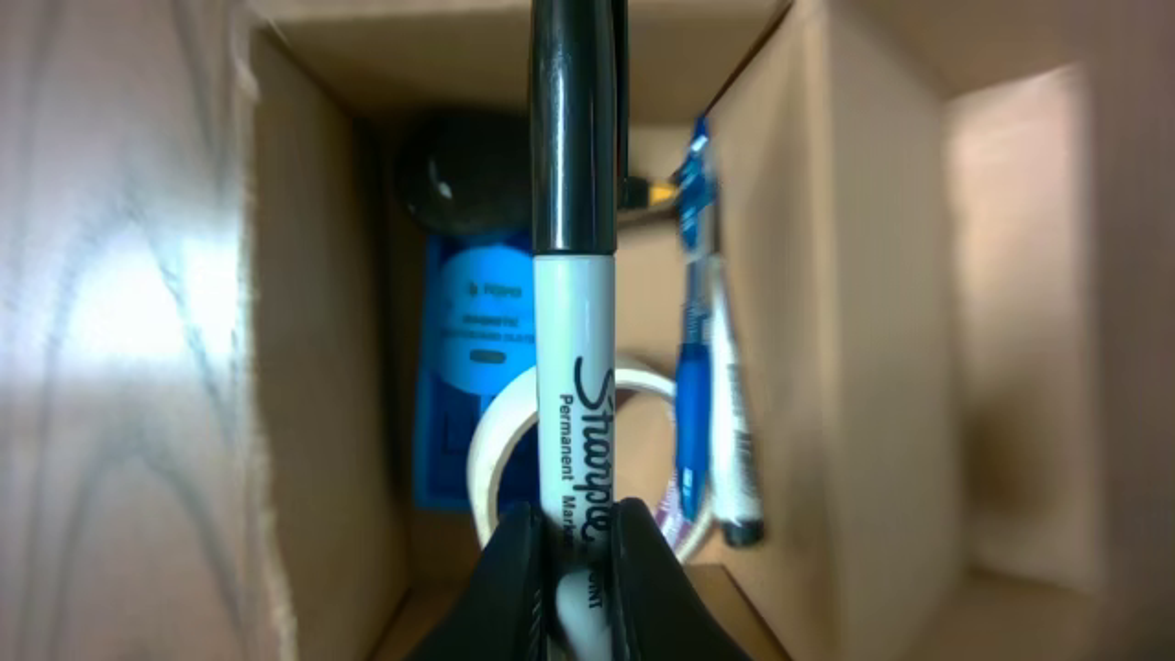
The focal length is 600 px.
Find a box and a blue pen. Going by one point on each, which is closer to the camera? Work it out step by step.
Box: pixel (854, 204), depth: about 16.5 cm
Blue pen: pixel (691, 403), depth: about 20.4 cm
Comparison: 16.5 < 20.4
Closer: box
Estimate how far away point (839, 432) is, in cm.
16.1
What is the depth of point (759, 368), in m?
0.193
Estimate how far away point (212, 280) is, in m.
0.240
